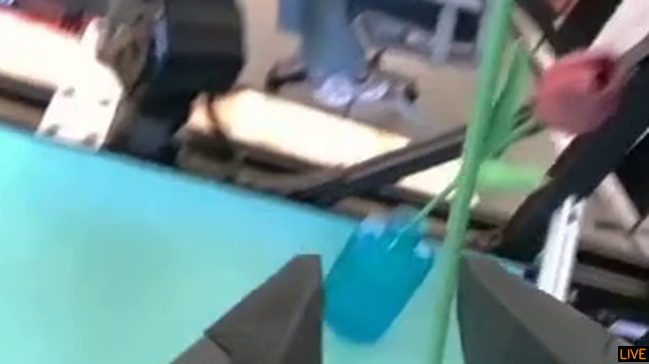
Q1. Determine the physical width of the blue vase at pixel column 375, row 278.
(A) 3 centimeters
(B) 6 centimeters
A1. B

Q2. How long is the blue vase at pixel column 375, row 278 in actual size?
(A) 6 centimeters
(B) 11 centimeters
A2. B

